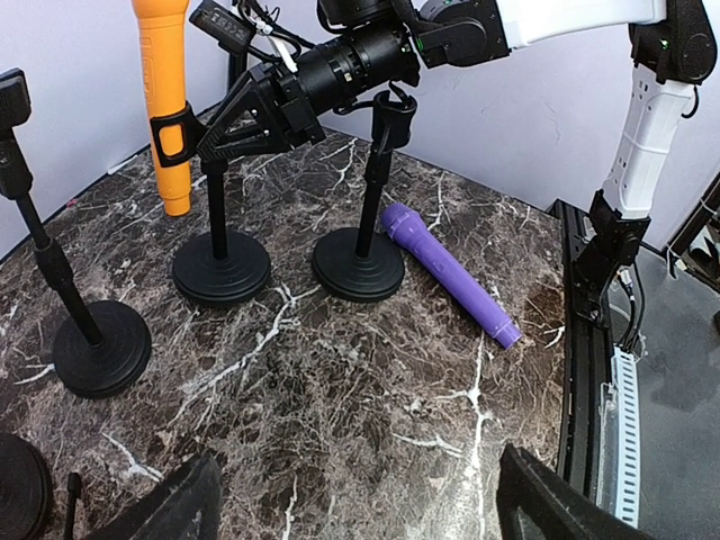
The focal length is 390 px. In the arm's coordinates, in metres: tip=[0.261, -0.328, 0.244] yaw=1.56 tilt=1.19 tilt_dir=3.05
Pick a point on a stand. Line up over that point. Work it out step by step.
Stand: pixel (358, 264)
Going straight down, the gripper lands at: (306, 538)
Gap right in the picture ≈ 0.043 m
Gap up in the picture ≈ 0.289 m
Picture right, in the arm's axes = (cos(yaw), sin(yaw)) = (cos(1.56), sin(1.56)) = (0.011, 1.000)
Picture up, in the arm's axes = (-sin(yaw), cos(yaw)) = (-1.000, 0.011)
Move = gap right × picture right + gap up × picture up = 0.043 × (0.011, 1.000) + 0.289 × (-1.000, 0.011) = (-0.289, 0.046) m
New position = tip + move = (0.261, -0.328) + (-0.289, 0.046) = (-0.028, -0.282) m
Length of the move = √((-0.289)² + 0.046²) = 0.293 m
Lined up already (within 0.02 m)? 0.293 ≥ 0.02, so no
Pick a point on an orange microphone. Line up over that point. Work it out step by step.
Orange microphone: pixel (161, 17)
Going straight down, the gripper lands at: (306, 538)
Gap right in the picture ≈ -0.138 m
Gap up in the picture ≈ 0.236 m
Picture right, in the arm's axes = (cos(yaw), sin(yaw)) = (cos(1.56), sin(1.56)) = (0.011, 1.000)
Picture up, in the arm's axes = (-sin(yaw), cos(yaw)) = (-1.000, 0.011)
Move = gap right × picture right + gap up × picture up = -0.138 × (0.011, 1.000) + 0.236 × (-1.000, 0.011) = (-0.238, -0.135) m
New position = tip + move = (0.261, -0.328) + (-0.238, -0.135) = (0.023, -0.463) m
Length of the move = √((-0.238)² + (-0.135)²) = 0.274 m
Lined up already (within 0.02 m)? 0.274 ≥ 0.02, so no
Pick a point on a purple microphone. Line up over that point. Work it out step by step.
Purple microphone: pixel (403, 224)
Going straight down, the gripper lands at: (306, 538)
Gap right in the picture ≈ 0.097 m
Gap up in the picture ≈ 0.349 m
Picture right, in the arm's axes = (cos(yaw), sin(yaw)) = (cos(1.56), sin(1.56)) = (0.011, 1.000)
Picture up, in the arm's axes = (-sin(yaw), cos(yaw)) = (-1.000, 0.011)
Move = gap right × picture right + gap up × picture up = 0.097 × (0.011, 1.000) + 0.349 × (-1.000, 0.011) = (-0.348, 0.101) m
New position = tip + move = (0.261, -0.328) + (-0.348, 0.101) = (-0.087, -0.227) m
Length of the move = √((-0.348)² + 0.101²) = 0.362 m
Lined up already (within 0.02 m)? 0.362 ≥ 0.02, so no
